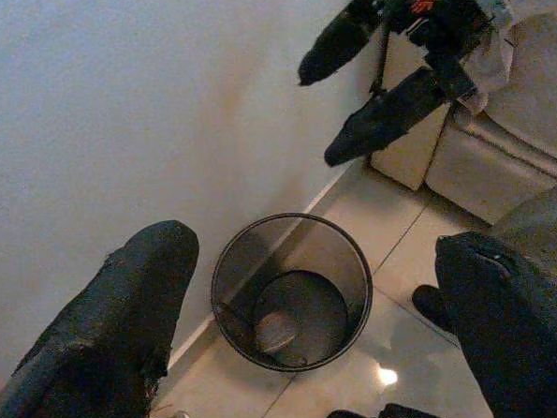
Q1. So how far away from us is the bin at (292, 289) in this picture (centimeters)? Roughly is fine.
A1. Estimated at 82 centimetres.

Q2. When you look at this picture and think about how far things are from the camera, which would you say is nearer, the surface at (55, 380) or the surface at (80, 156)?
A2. The surface at (55, 380), it seems.

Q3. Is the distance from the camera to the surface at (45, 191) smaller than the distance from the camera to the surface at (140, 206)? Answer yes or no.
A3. yes

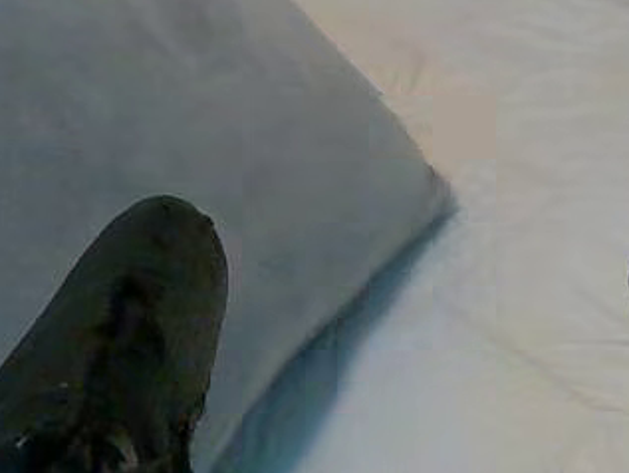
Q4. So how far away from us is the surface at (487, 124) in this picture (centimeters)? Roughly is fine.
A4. Estimated at 44 centimetres.

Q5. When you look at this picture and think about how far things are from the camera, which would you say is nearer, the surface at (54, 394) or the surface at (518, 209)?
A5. The surface at (54, 394), it seems.

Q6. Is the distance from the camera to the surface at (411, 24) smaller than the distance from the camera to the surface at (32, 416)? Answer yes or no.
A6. no

